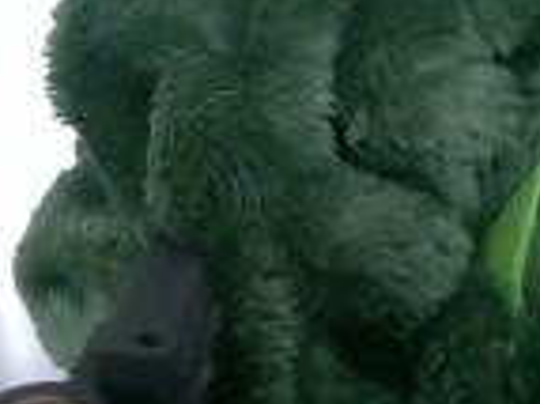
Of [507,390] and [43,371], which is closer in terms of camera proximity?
[507,390]

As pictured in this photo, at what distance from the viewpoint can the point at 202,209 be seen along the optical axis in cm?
7.3

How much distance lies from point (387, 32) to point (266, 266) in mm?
30

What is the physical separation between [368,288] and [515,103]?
24 mm

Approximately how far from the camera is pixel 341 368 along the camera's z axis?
69mm

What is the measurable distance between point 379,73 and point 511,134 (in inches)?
0.57

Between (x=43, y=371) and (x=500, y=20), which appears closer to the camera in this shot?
(x=500, y=20)

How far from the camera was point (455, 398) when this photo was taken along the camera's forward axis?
6.7 centimetres

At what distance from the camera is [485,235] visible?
0.225ft

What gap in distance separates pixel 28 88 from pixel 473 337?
0.129 meters

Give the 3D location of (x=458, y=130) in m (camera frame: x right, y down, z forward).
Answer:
(0.018, -0.007, 0.079)

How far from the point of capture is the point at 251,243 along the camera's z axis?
7.1 cm

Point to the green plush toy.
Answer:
(402, 186)

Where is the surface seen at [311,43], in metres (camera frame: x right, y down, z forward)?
(0.004, -0.015, 0.081)

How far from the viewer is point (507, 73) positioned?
0.083 metres

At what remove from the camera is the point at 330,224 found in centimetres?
7.8

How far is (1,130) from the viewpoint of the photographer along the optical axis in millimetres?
170
